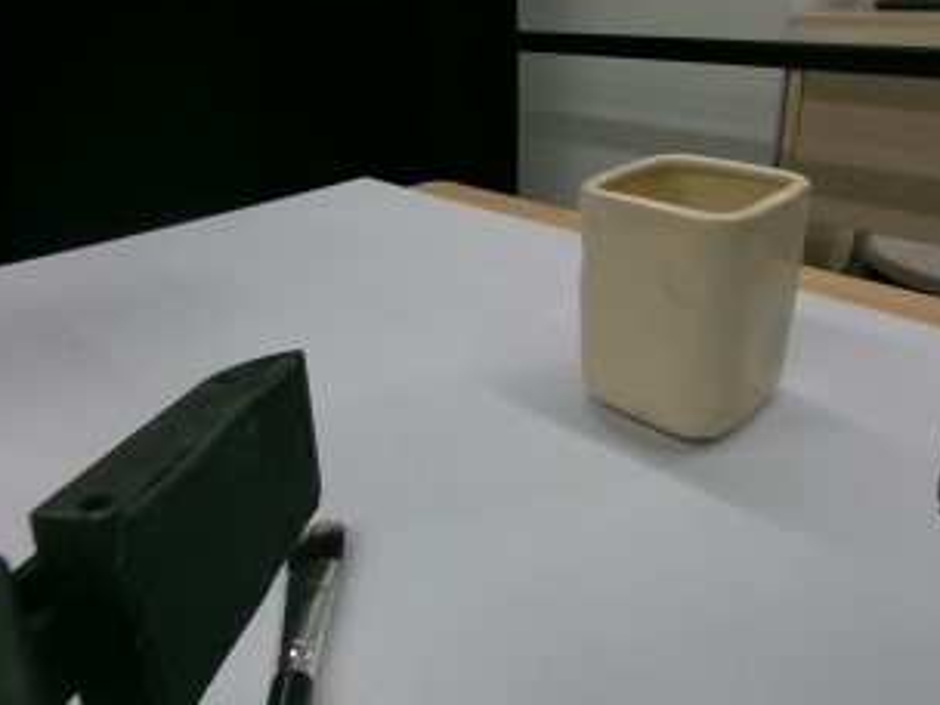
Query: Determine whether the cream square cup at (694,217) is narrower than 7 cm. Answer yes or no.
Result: No
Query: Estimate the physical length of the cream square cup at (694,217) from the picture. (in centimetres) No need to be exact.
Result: 13
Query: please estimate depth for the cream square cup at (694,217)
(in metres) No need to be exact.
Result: 0.25
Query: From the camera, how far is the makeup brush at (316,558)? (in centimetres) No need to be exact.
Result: 23
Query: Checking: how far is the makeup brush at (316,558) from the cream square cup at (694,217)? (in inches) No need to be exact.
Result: 7
